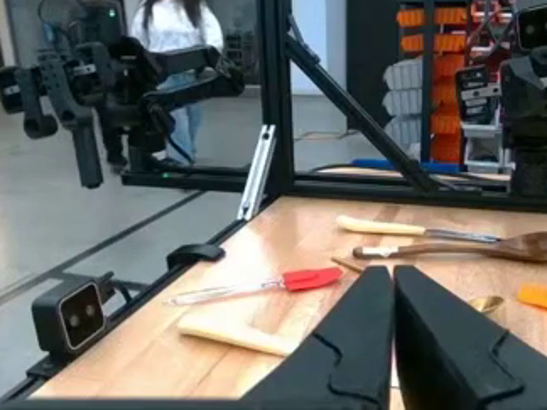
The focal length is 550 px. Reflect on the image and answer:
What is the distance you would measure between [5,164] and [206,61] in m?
4.126

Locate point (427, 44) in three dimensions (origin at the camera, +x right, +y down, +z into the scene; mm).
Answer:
(784, -811, 2667)

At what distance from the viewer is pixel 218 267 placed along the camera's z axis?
59.7cm

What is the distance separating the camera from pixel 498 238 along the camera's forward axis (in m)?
0.608

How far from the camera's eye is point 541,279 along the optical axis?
516 millimetres

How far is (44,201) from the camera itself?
11.931 feet

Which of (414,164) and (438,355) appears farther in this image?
(414,164)

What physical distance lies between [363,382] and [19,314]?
2629 millimetres

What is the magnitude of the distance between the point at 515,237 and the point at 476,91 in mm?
170

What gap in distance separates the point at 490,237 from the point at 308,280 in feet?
0.763

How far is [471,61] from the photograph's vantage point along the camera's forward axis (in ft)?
8.066

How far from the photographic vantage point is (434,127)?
2.789m

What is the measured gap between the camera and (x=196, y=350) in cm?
45.2

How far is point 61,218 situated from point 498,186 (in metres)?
3.037

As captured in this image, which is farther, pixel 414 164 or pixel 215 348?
pixel 414 164

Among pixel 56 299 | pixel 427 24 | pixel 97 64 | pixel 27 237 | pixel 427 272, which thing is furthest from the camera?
pixel 27 237

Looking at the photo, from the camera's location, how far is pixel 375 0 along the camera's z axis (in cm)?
427.6

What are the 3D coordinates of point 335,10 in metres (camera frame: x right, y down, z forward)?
(0.573, -1.774, 4.910)

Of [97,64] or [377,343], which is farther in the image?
[97,64]

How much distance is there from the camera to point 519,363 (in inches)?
2.49

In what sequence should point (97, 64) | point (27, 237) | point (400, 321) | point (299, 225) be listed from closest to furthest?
point (400, 321)
point (299, 225)
point (97, 64)
point (27, 237)

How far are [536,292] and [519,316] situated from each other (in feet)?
0.138

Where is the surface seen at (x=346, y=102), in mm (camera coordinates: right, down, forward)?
(104, -143, 750)
